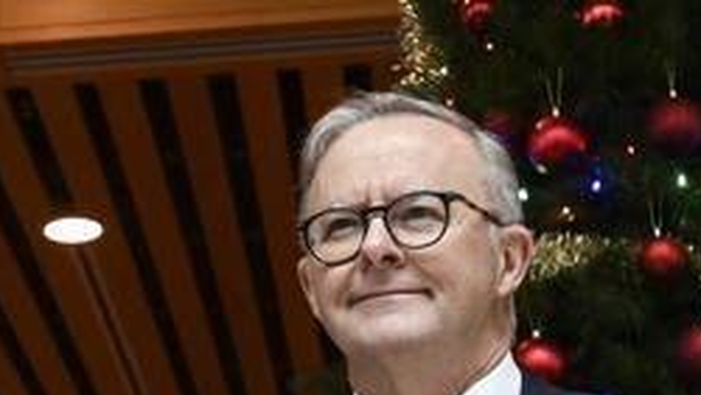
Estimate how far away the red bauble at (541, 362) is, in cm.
363.3
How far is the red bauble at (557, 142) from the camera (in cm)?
377.9
